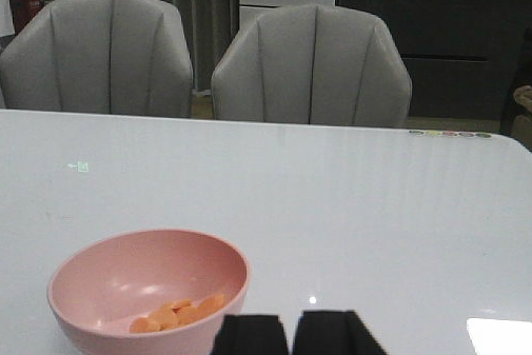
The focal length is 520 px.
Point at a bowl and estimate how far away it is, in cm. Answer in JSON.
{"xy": [125, 275], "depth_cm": 38.0}
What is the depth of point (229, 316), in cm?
11.3
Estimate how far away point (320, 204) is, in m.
0.61
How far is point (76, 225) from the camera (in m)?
0.54
